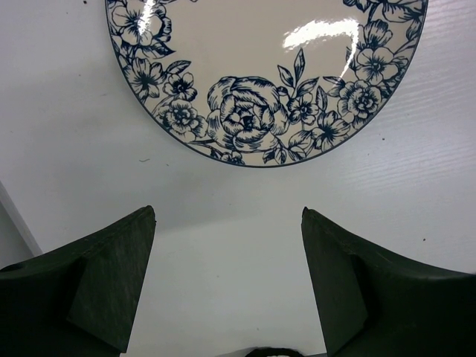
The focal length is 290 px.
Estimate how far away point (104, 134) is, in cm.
25.0
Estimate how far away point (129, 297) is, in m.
0.12
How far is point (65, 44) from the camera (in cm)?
22.3
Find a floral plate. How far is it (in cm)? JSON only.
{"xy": [260, 83], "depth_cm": 22.7}
